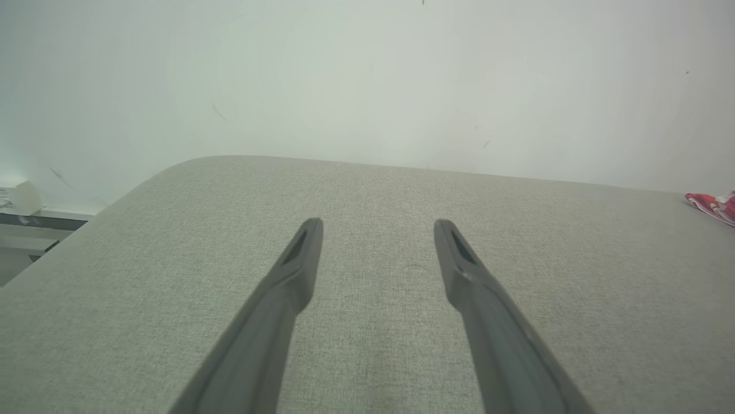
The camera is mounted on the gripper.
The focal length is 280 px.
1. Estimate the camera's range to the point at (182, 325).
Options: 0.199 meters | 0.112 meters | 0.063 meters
0.199 meters
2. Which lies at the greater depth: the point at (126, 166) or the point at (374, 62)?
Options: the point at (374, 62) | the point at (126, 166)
the point at (126, 166)
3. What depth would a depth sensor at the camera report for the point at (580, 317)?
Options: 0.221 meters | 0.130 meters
0.221 meters
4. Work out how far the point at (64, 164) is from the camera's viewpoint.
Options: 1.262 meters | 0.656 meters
0.656 meters
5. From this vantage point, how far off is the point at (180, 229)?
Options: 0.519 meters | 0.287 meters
0.287 meters
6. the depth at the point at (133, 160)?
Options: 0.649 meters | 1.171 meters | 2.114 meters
0.649 meters
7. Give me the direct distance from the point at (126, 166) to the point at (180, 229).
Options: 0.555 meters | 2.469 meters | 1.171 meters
0.555 meters
